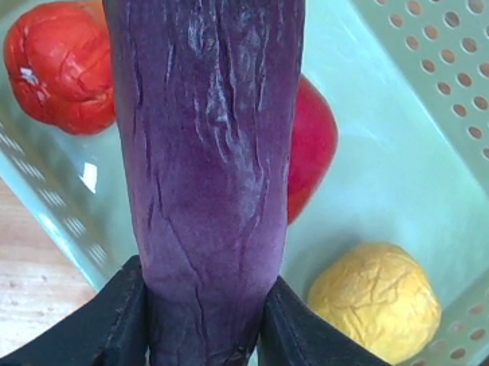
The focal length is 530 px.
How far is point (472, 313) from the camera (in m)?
0.282
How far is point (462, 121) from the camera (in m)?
0.285
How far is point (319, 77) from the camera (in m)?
0.289
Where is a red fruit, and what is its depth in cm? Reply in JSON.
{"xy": [57, 43], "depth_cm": 20.8}
